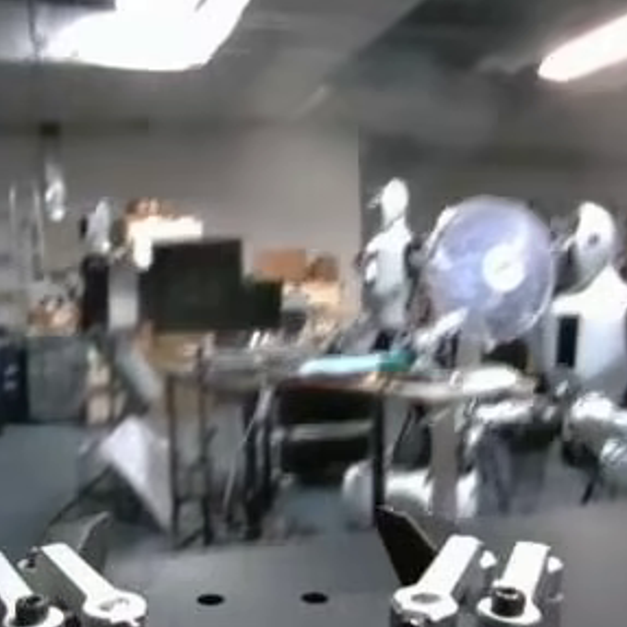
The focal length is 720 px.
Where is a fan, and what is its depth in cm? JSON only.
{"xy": [488, 276], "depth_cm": 174.3}
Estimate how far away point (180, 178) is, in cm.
668.5
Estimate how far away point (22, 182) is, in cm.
656.6
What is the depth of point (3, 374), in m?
6.599
